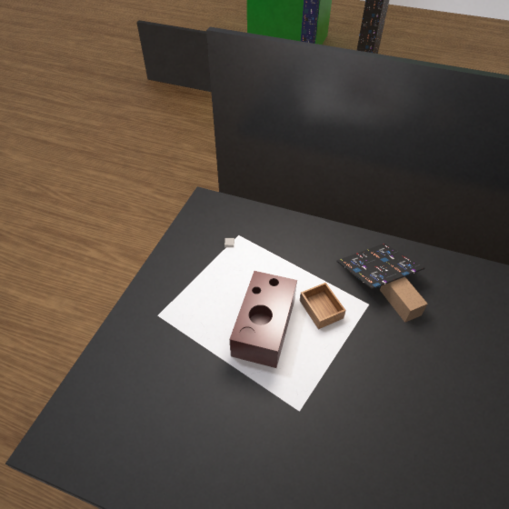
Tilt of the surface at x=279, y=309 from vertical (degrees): 90°
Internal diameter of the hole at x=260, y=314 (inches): 1.9in
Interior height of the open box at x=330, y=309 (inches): 1.1in
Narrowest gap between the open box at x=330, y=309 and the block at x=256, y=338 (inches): 0.4in
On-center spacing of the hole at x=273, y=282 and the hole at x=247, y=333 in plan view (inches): 5.2in
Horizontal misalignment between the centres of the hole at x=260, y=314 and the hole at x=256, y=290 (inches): 2.3in
